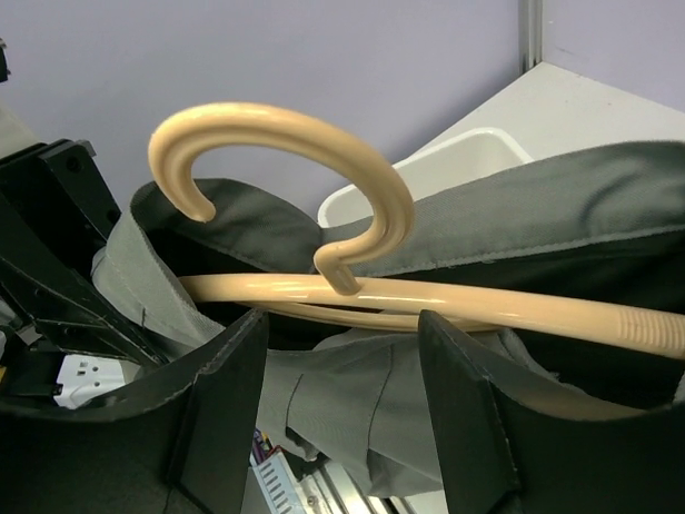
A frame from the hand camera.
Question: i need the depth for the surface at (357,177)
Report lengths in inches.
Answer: Approximately 3.8 inches.

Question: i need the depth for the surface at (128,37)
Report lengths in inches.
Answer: Approximately 20.9 inches.

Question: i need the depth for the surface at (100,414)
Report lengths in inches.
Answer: Approximately 2.4 inches.

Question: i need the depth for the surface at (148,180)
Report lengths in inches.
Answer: Approximately 25.5 inches.

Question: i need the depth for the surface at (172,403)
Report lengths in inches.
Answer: Approximately 2.8 inches.

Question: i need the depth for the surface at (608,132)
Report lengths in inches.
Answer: Approximately 28.6 inches.

